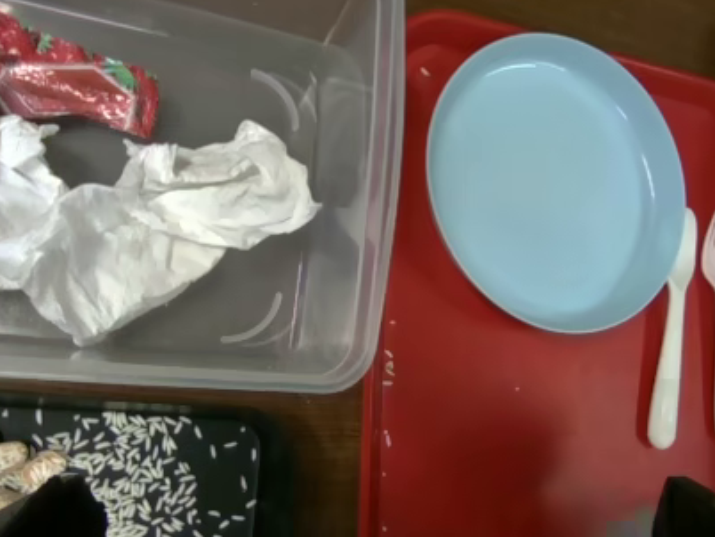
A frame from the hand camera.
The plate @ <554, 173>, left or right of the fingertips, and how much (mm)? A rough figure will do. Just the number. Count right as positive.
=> 110
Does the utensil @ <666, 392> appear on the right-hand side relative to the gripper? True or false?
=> true
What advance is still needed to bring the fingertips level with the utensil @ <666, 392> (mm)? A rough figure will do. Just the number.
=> 235
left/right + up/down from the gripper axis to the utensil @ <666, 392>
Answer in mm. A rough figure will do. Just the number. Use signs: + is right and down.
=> (184, 142)
